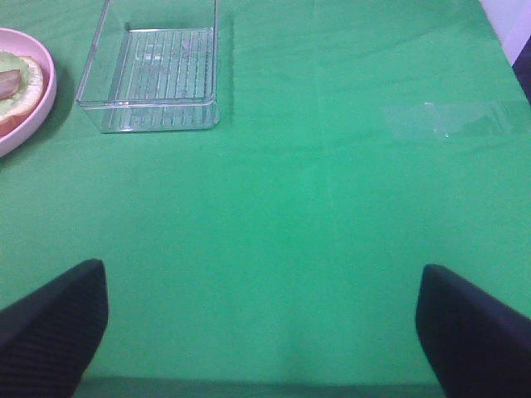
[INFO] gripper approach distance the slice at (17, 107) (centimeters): 33
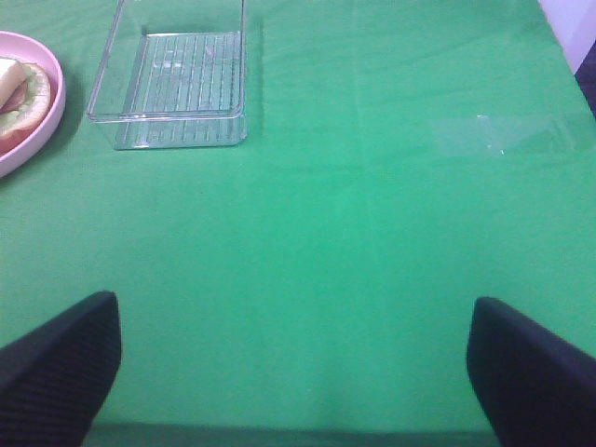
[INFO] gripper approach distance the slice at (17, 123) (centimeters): 33
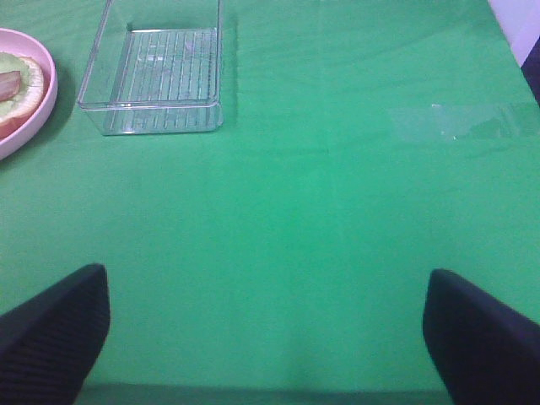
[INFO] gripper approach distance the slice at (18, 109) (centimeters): 33
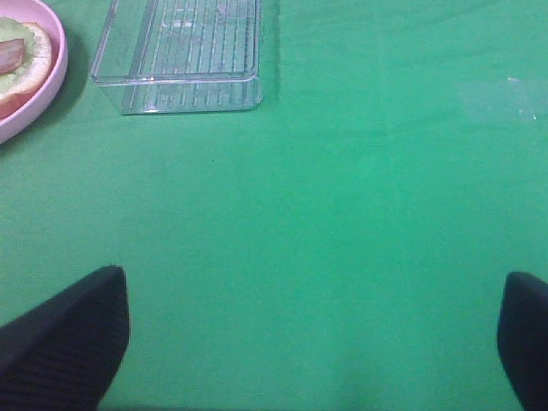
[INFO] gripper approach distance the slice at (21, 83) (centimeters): 33
